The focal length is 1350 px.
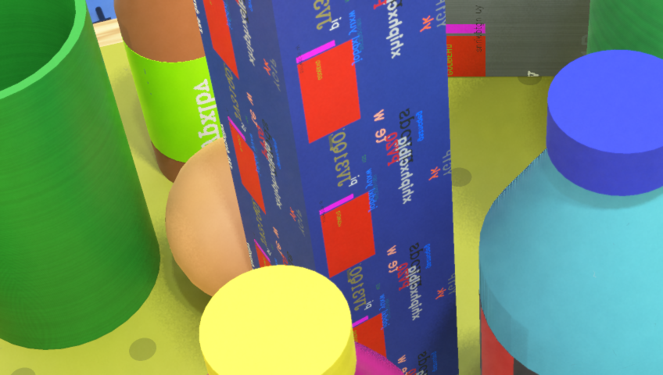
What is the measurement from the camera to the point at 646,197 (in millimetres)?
283

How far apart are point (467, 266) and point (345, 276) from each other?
0.117 metres

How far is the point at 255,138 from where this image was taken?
333 millimetres

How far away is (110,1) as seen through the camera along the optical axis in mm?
1698

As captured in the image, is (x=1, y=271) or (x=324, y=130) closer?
(x=324, y=130)

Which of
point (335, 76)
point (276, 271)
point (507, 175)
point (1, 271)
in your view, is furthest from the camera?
point (507, 175)

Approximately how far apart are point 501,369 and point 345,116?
0.074m

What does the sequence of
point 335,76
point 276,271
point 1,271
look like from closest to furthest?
1. point 276,271
2. point 335,76
3. point 1,271

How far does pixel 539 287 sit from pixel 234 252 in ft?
0.453

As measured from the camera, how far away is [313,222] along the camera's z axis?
1.069 ft

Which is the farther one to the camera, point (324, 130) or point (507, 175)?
point (507, 175)

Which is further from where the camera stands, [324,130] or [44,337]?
[44,337]

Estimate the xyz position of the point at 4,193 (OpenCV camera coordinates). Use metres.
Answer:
(-0.094, 0.002, 0.390)

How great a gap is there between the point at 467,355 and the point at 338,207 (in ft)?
0.404

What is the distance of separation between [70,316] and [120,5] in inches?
4.00

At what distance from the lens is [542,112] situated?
1.638 feet

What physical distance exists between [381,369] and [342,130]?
0.183 ft

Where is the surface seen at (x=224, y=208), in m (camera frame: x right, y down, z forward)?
(-0.033, 0.006, 0.413)

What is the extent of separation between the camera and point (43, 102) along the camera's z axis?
1.226 ft

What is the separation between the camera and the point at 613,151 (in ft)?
0.885

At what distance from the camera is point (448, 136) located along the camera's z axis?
332mm

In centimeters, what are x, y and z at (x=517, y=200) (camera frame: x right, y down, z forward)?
(4.2, 0.3, 30.5)

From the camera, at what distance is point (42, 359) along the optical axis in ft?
1.464
